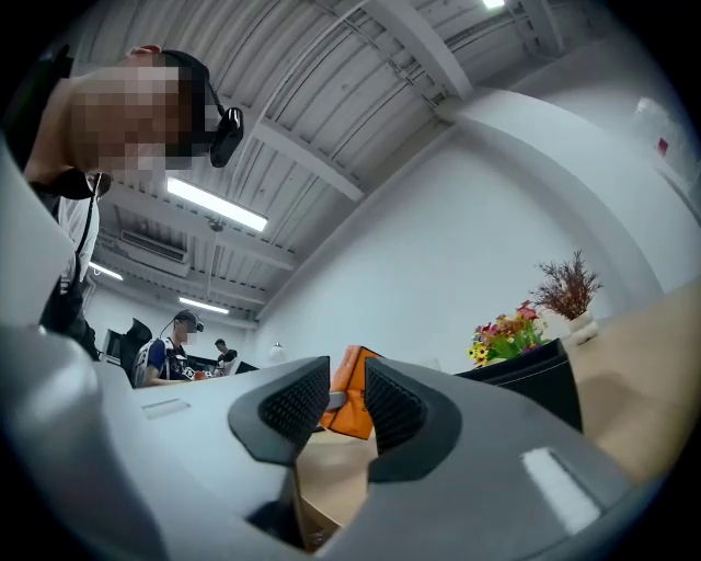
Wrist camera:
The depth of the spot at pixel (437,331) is 1039 mm.
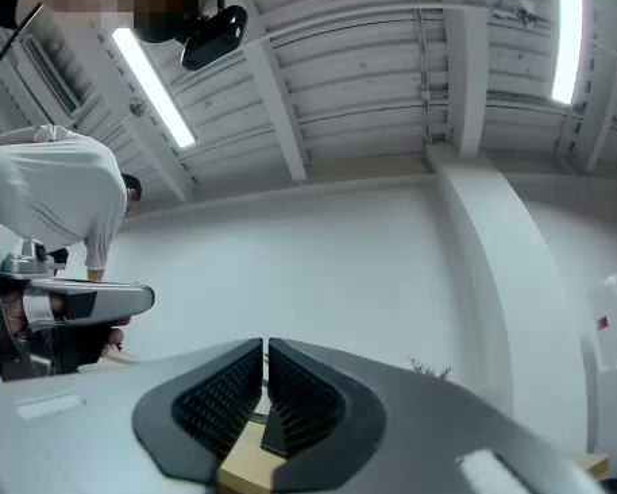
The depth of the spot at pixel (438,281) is 1297 mm.
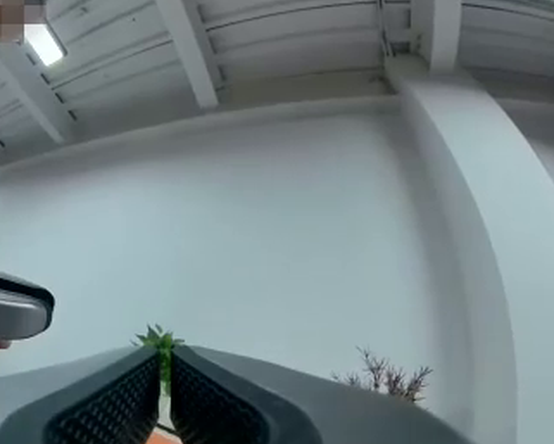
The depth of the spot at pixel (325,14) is 1595 mm.
